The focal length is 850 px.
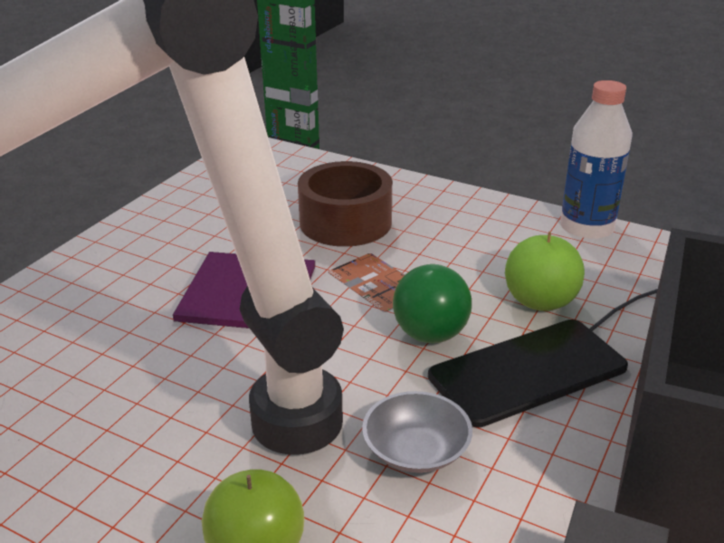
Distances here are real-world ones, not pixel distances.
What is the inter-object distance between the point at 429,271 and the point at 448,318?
1.62 inches

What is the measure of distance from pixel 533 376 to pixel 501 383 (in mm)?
28

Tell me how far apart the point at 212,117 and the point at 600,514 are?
12.59 inches

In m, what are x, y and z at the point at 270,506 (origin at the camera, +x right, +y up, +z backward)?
(-0.055, -0.140, -0.503)

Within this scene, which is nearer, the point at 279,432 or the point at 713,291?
the point at 279,432

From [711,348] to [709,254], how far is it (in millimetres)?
86

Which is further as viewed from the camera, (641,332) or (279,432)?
(641,332)

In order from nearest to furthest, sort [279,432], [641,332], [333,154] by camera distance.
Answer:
[279,432] → [641,332] → [333,154]

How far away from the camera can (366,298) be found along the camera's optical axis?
0.78 metres

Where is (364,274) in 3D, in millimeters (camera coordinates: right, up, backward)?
(2, -3, -809)

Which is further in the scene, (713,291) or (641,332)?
(641,332)

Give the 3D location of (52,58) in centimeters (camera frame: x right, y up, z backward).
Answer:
(-15.9, 11.0, -43.5)

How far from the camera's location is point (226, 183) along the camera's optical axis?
1.608 ft

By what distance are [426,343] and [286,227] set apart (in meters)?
0.24

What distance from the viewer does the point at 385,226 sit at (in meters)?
0.87

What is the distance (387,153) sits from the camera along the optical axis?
285.8 centimetres

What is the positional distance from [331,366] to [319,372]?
0.314 ft

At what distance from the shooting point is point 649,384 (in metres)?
0.49

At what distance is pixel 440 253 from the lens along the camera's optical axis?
841 mm

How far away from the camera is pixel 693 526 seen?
528mm

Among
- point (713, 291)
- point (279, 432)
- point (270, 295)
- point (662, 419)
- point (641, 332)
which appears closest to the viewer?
point (662, 419)

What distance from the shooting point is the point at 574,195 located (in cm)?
85.0

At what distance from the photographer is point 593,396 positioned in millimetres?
663
